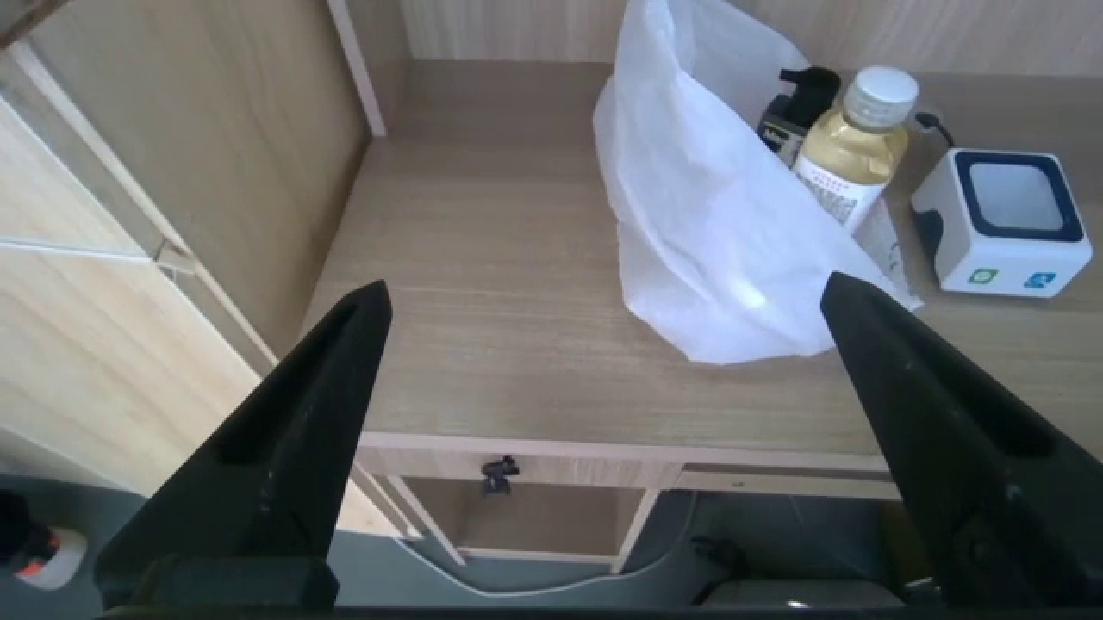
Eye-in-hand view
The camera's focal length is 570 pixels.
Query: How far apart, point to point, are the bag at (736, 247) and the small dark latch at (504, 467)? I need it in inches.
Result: 9.6
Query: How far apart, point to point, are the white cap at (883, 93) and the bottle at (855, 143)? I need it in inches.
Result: 1.4
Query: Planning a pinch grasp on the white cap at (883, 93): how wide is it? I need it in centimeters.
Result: 3.9
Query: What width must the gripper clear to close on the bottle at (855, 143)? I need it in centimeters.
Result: 5.8
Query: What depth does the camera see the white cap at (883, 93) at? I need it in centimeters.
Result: 35.6
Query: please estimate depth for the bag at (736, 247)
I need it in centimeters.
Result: 40.6
